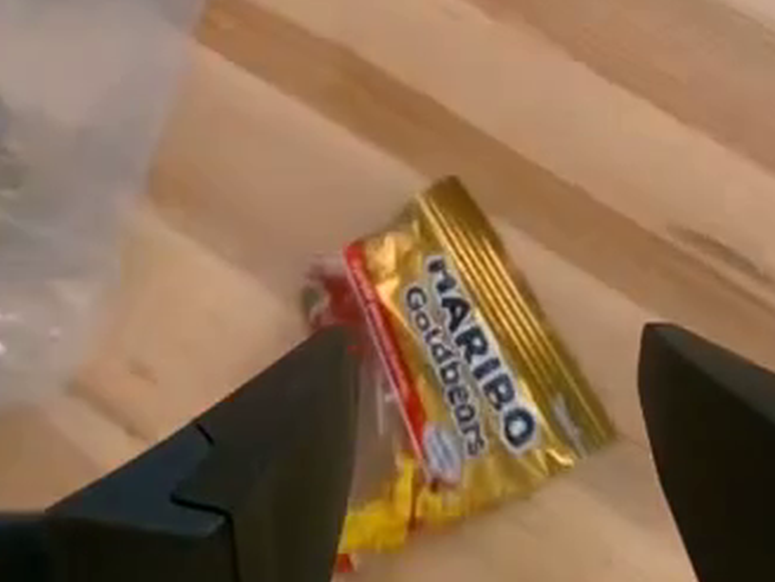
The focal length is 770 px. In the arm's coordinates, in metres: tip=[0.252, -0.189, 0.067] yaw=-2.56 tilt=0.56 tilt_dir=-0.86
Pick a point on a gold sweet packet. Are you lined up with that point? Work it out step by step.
Gold sweet packet: pixel (483, 422)
Where the gripper would land: (507, 360)
Offset right in the picture ≈ -0.006 m
Offset up in the picture ≈ -0.014 m
Picture right, in the arm's axes = (cos(yaw), sin(yaw)) = (cos(-2.56), sin(-2.56)) = (-0.836, -0.549)
Picture up, in the arm's axes = (-sin(yaw), cos(yaw)) = (0.549, -0.836)
Move = offset right × picture right + offset up × picture up = -0.006 × (-0.836, -0.549) + (-0.014) × (0.549, -0.836) = (-0.003, 0.015) m
Target = tip + move = (0.252, -0.189) + (-0.003, 0.015) = (0.249, -0.174) m
Distance to move = √((-0.003)² + 0.015²) = 0.015 m
Lined up (within 0.02 m)? 0.015 < 0.02, so yes
